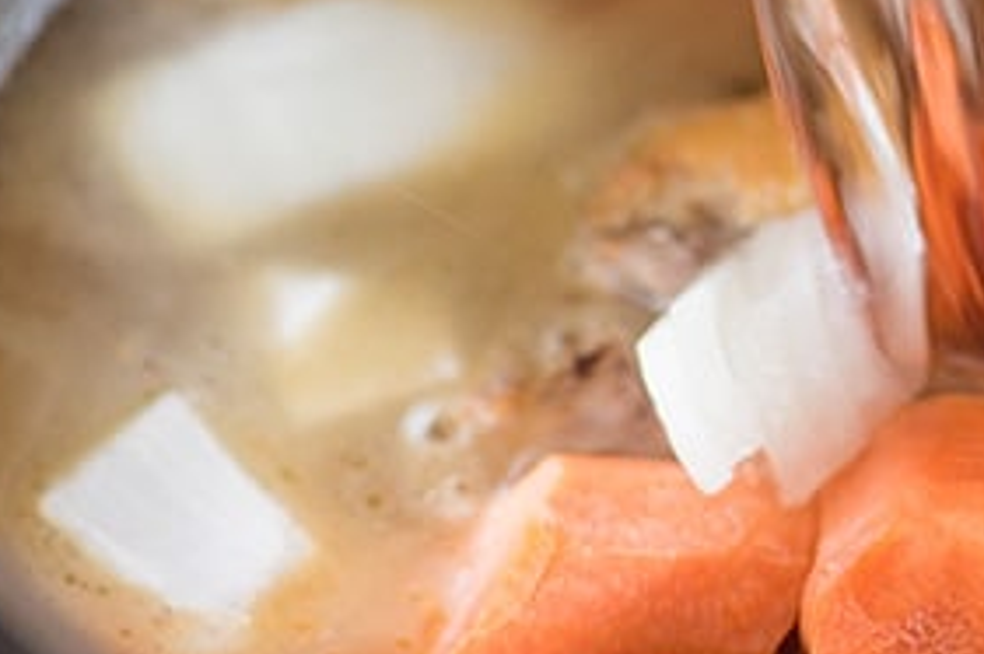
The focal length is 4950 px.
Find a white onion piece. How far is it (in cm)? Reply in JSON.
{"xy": [316, 103], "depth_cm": 48.4}
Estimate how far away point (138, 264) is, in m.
0.473
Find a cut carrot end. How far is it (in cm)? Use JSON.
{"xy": [954, 603], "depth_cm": 41.4}
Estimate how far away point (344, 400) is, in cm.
45.9
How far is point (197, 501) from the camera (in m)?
0.446
